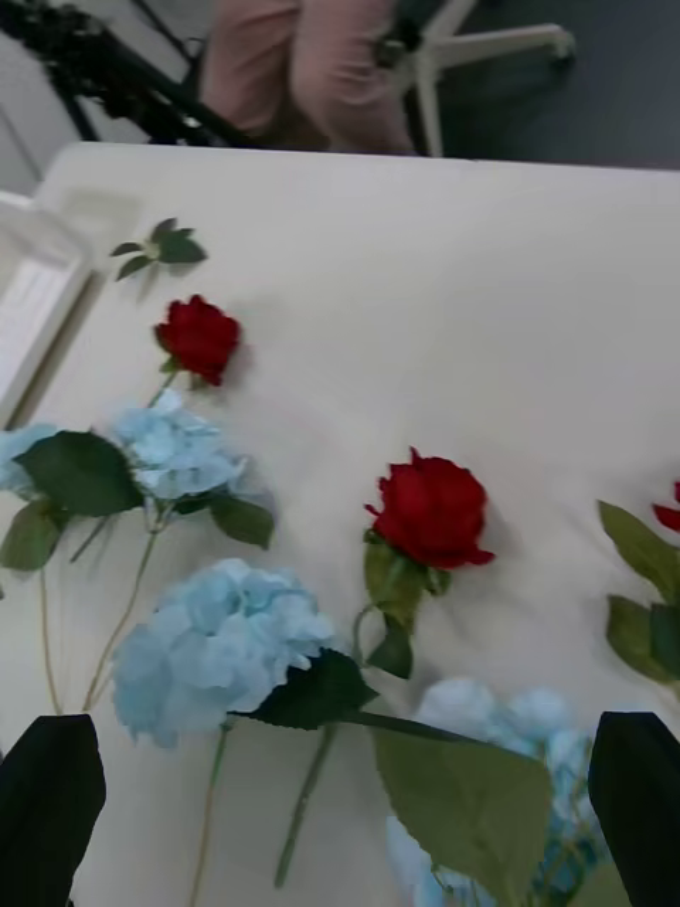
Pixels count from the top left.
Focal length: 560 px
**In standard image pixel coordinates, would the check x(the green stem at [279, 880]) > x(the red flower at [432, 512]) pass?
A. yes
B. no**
B. no

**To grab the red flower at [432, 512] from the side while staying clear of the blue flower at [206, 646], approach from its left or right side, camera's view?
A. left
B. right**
B. right

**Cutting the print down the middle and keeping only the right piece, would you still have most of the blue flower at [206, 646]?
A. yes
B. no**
B. no

